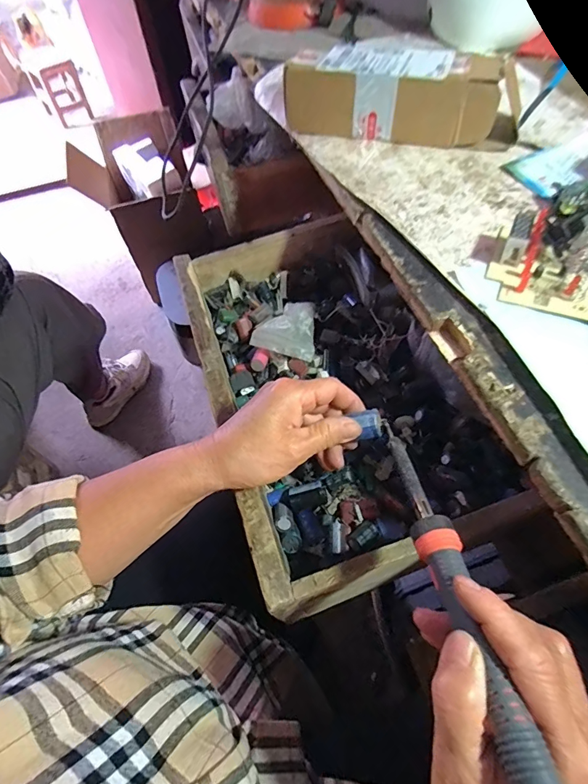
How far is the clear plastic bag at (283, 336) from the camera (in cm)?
45.6
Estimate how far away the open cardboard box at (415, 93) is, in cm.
43.7
